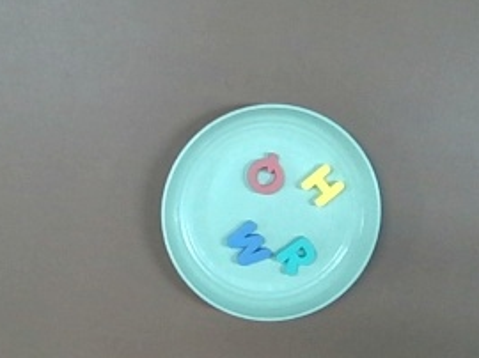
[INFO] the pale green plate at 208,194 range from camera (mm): 643
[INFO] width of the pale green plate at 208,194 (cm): 19.9
